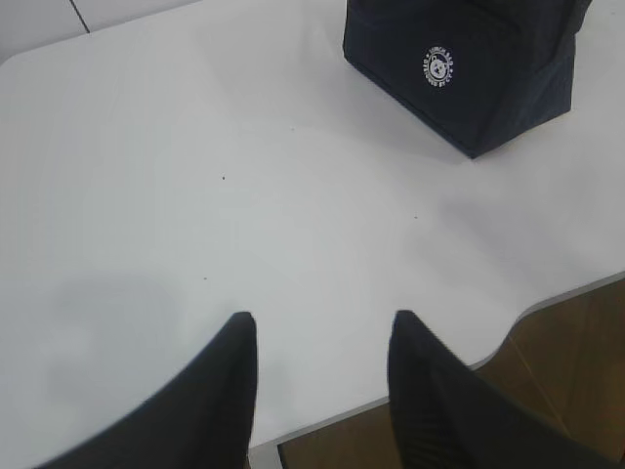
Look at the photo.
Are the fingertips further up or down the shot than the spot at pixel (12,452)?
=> up
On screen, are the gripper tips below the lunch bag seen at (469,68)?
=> yes
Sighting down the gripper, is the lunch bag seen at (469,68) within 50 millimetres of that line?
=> no
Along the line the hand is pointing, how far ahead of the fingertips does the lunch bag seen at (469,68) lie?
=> about 25.8 centimetres
